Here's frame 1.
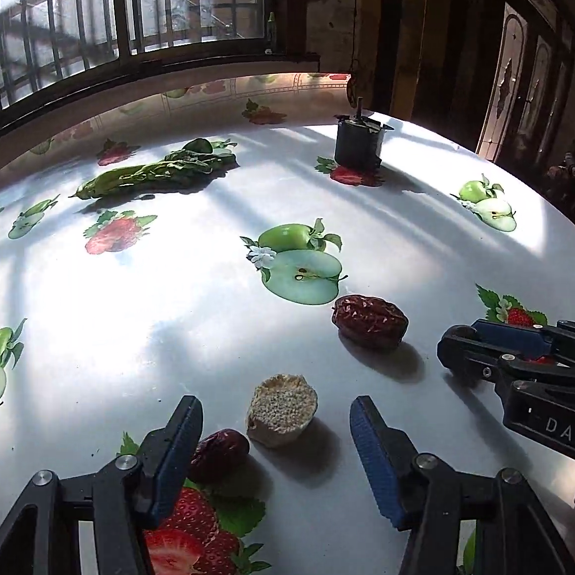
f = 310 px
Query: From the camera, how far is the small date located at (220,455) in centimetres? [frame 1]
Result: 11.9 cm
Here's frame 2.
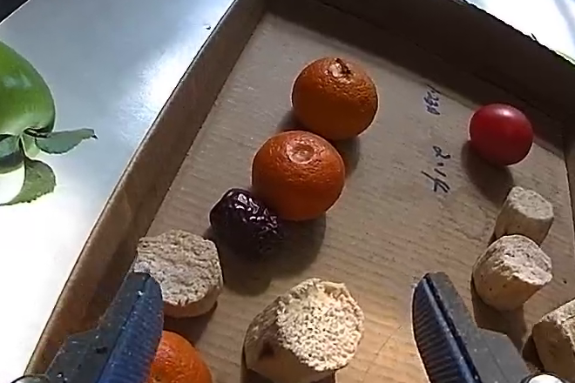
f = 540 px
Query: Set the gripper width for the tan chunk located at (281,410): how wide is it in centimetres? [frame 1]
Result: 2.8 cm
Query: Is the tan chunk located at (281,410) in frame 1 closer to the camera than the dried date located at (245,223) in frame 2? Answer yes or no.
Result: yes
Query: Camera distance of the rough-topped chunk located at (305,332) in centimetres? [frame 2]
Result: 14.8 cm
